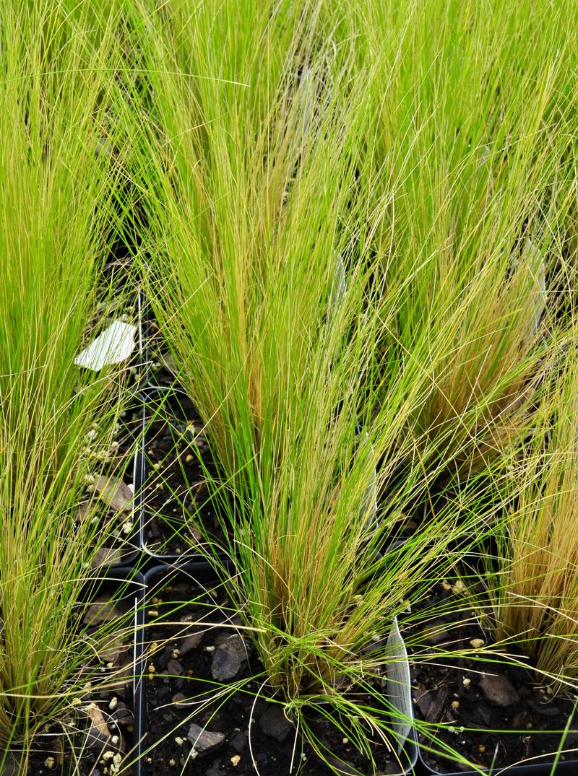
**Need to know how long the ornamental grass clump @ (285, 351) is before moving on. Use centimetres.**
43.9 cm

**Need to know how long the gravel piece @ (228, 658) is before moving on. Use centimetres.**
2.7 cm

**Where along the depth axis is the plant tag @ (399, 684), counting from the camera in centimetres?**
62.0 cm

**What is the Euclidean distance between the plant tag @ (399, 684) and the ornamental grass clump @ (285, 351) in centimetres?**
18.7 cm

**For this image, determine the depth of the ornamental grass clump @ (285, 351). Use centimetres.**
64.7 cm

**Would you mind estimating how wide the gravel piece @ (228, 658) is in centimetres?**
1.7 cm

